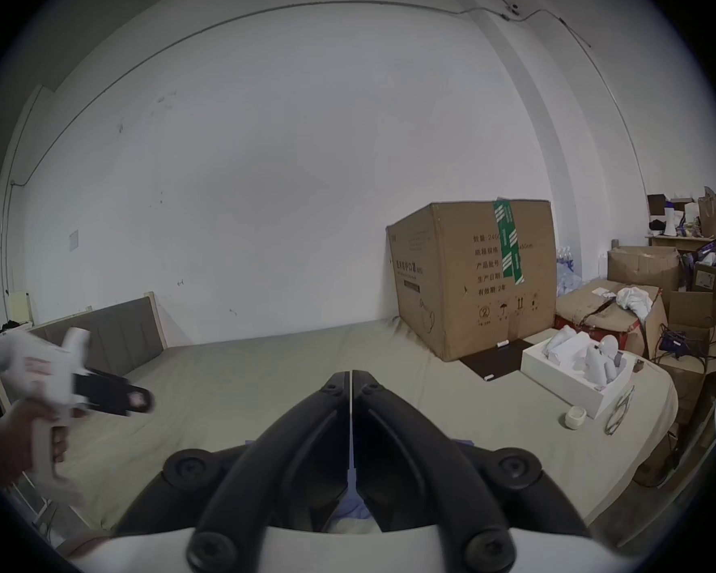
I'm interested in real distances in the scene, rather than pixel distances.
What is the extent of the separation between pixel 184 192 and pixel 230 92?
2.444ft

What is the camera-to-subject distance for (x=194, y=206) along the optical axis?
1.076 metres

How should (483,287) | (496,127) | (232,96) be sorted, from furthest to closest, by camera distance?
(496,127), (232,96), (483,287)

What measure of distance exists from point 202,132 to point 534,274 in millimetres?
1896

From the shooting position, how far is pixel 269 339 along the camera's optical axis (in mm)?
1143

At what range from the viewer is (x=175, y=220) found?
3.504ft

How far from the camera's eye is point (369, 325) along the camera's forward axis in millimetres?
1183

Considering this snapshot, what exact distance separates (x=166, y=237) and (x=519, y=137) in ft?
8.507

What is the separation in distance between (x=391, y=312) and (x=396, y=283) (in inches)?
6.78

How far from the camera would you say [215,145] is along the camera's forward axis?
104.0 cm

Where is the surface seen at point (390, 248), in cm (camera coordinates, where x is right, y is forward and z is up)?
(18.0, 123.6, 20.5)

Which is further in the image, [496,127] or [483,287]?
[496,127]

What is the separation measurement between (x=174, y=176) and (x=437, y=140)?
1679mm

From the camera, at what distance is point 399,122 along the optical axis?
1.145 metres

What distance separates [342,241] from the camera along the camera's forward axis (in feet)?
3.952

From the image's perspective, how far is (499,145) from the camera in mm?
1228

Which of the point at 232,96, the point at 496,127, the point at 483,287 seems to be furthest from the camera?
the point at 496,127

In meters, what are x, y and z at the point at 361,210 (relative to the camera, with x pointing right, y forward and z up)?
(0.019, 1.194, 0.407)

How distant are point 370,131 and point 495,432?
56.67 inches

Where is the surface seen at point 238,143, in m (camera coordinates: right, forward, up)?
(-0.701, 1.059, 0.844)

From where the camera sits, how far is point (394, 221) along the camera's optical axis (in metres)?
1.219

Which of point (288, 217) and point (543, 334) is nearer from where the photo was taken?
point (543, 334)

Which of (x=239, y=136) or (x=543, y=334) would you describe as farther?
(x=239, y=136)
